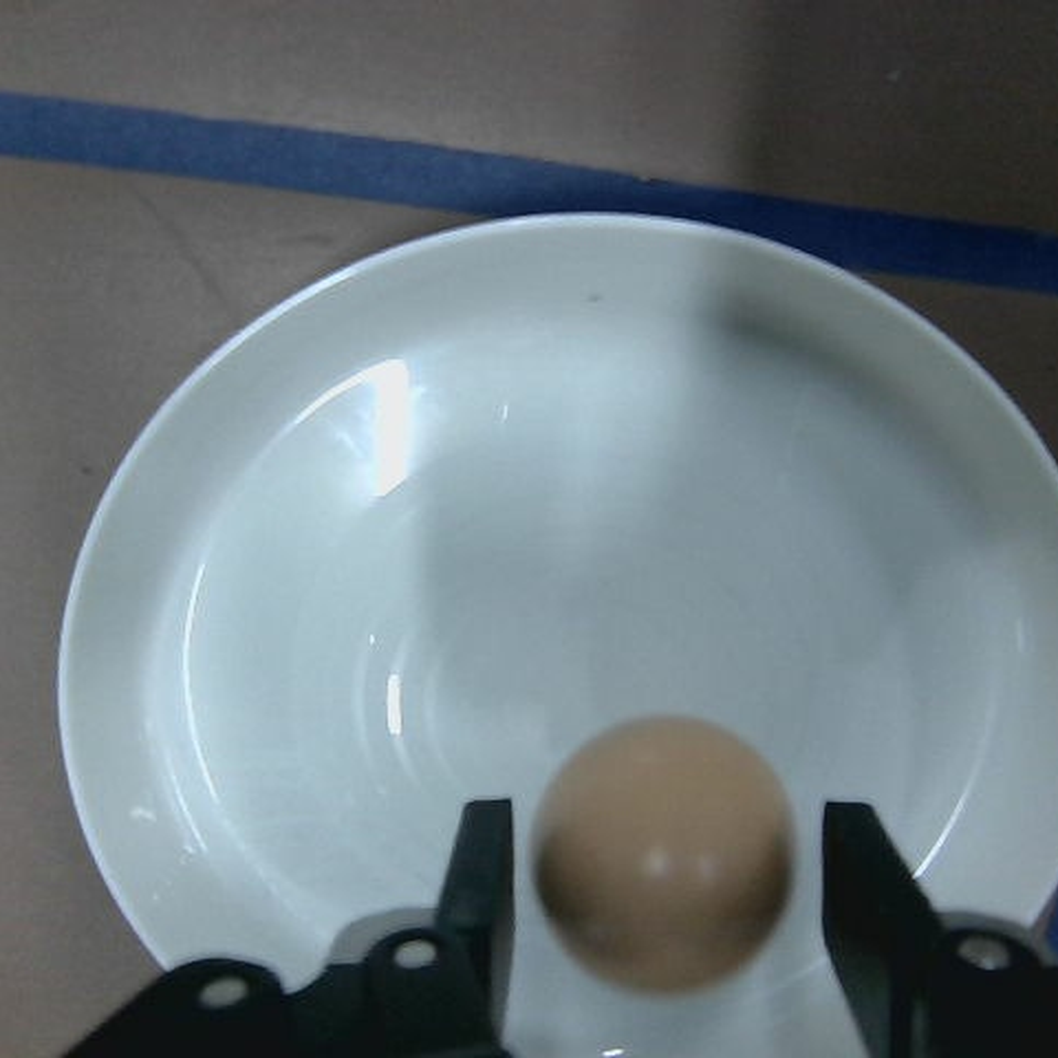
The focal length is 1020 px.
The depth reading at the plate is 18.0 cm.
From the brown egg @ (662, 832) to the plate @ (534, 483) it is 6.9 cm.
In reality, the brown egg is 3.6 cm wide.
